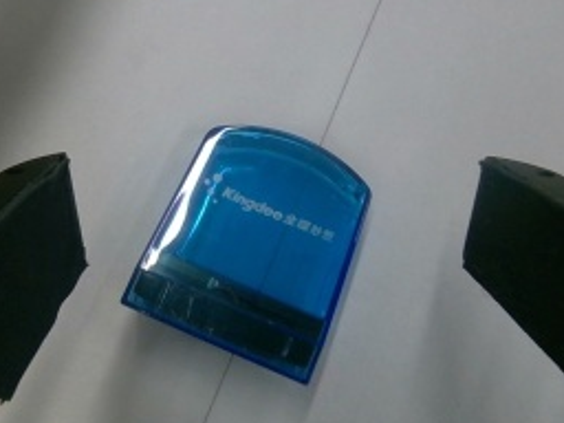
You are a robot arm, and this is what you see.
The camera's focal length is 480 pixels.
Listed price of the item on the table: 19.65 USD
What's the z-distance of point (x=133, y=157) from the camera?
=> 14.5 cm
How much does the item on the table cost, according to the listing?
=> The item is listed at 19.65 USD.
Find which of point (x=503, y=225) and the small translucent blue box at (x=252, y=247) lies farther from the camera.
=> the small translucent blue box at (x=252, y=247)
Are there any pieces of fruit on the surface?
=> No, there aren't any.
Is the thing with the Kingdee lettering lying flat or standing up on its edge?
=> It is lying flat on the surface.
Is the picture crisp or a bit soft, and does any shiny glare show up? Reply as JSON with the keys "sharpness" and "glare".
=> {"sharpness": "a bit soft", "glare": true}
